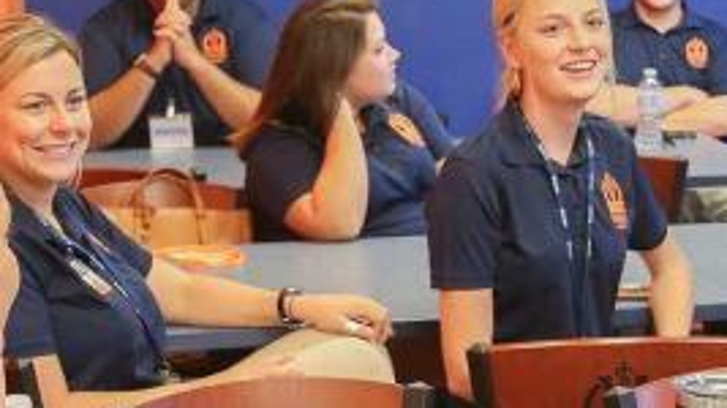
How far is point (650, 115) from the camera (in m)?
6.176
